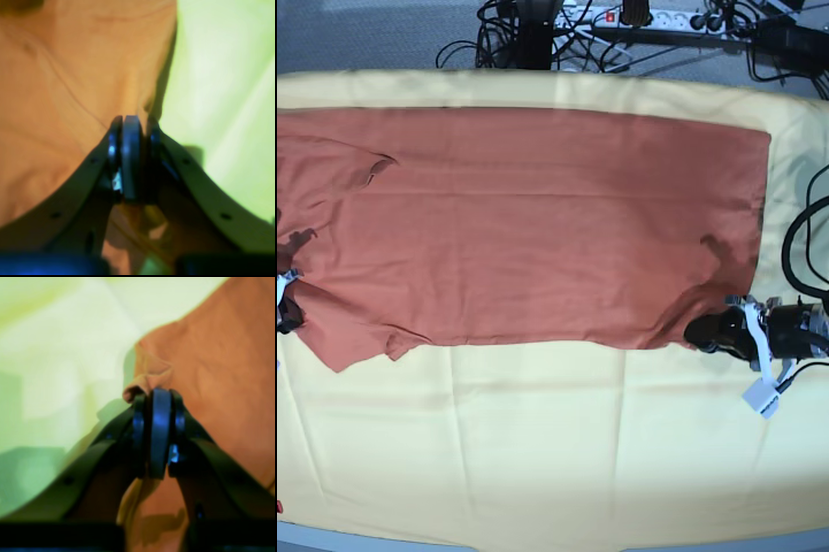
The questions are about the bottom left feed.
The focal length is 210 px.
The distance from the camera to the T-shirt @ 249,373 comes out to 23 cm.
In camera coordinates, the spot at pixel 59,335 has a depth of 16 cm.
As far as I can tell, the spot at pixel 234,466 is 7 cm from the camera.
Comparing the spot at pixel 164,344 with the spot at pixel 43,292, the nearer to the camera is the spot at pixel 43,292.
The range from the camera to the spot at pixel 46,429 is 14 cm.
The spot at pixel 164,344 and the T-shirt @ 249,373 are 11 cm apart.
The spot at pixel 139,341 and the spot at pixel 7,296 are 10 cm apart.
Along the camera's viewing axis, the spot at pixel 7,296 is 15 cm out.
